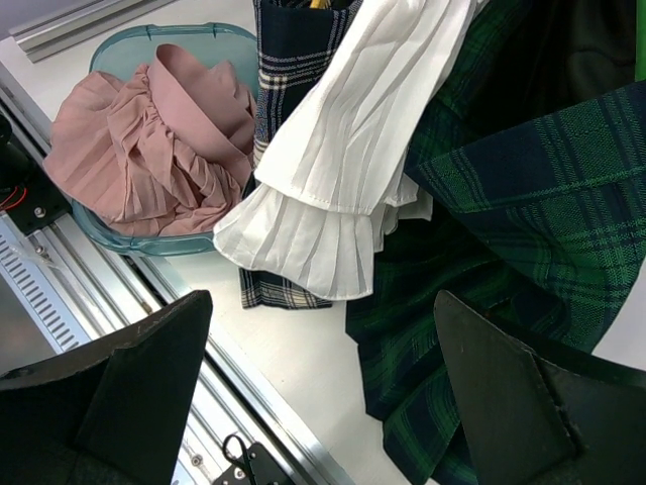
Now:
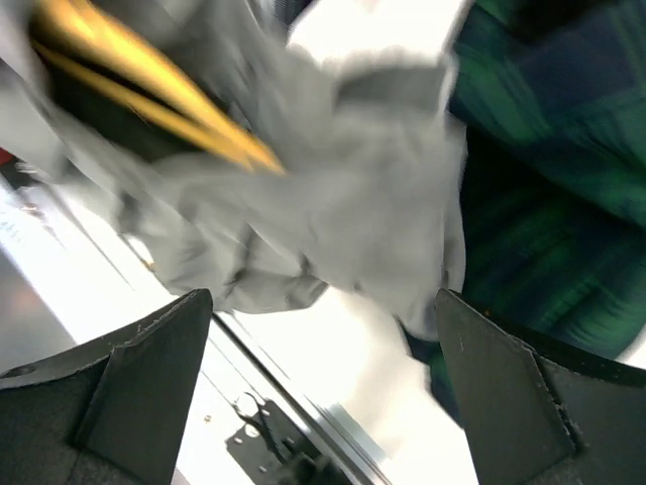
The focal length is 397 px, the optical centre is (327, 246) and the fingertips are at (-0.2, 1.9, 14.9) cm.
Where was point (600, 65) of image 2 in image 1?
[530, 165]
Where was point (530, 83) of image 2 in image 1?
[476, 169]
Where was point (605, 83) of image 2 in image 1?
[534, 179]
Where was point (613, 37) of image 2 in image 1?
[539, 146]
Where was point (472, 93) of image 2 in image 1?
[430, 166]
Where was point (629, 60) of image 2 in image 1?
[553, 164]
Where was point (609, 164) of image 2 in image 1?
[538, 245]
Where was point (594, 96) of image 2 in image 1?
[526, 188]
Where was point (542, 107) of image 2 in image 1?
[485, 188]
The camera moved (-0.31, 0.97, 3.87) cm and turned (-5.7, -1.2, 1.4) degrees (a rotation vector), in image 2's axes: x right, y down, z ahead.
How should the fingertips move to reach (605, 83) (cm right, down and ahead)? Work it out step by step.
Match in image 1: (534, 179)
Lens distortion: small
Without the rotation = (534, 179) rotated by (5.7, 1.2, -1.4) degrees = (547, 131)
Disparity in x = 547 - 605 = -58 px
Pixels from centre = 547 - 327 = 220 px
Depth = (focal length × move right - pixels from centre × move ahead) / disparity = (397 × (-0.31) - 220 × 3.87) / (-58) = (-123.07 - 851.4) / (-58) = -974.47 / (-58) = 16.8 cm
Right of the camera ≈ 12.0 cm
Down from the camera ≈ -7.0 cm
Offset = (right, down, depth) - fingertips = (12.0, -7.0, 16.8) - (-0.2, 1.9, 14.9) = (12.2, -8.9, 1.9) cm
Between the fingers? no
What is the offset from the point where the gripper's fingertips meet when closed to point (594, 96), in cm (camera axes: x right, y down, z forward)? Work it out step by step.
Match in image 1: (526, 188)
Lens distortion: small
Without the rotation = (526, 188) rotated by (5.7, 1.2, -1.4) degrees = (539, 141)
Disparity in x = 539 - 594 = -55 px
Pixels from centre = 539 - 327 = 212 px
Depth = (focal length × move right - pixels from centre × move ahead) / disparity = (397 × (-0.31) - 212 × 3.87) / (-55) = (-123.07 - 820.44) / (-55) = -943.51 / (-55) = 17.2 cm
Right of the camera ≈ 11.8 cm
Down from the camera ≈ -6.6 cm
Offset = (right, down, depth) - fingertips = (11.8, -6.6, 17.2) - (-0.2, 1.9, 14.9) = (12.0, -8.5, 2.3) cm
Between the fingers? no
